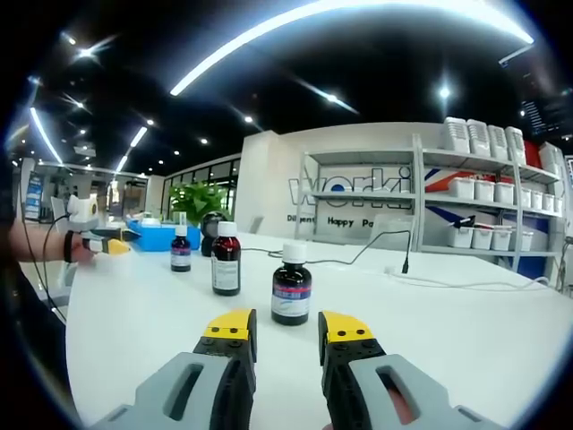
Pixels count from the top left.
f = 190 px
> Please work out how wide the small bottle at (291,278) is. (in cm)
4 centimetres
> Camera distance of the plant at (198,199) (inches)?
33 inches
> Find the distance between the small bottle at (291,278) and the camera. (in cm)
20 centimetres
